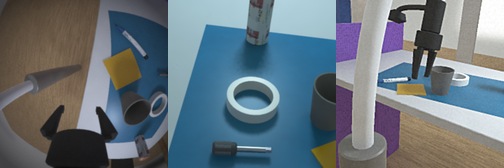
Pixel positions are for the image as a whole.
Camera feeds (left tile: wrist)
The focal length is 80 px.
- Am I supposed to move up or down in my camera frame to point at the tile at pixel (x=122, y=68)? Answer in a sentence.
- Go up.
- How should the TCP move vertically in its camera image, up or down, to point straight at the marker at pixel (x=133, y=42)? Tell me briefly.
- Up, toward the marker at pixel (x=133, y=42).
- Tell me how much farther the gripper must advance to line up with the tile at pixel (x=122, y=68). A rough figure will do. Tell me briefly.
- Around 3 in forward.
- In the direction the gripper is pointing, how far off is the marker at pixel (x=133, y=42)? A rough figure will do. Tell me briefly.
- 2 in.
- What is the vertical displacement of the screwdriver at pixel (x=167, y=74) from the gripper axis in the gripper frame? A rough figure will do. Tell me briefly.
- Should be 3 in up.
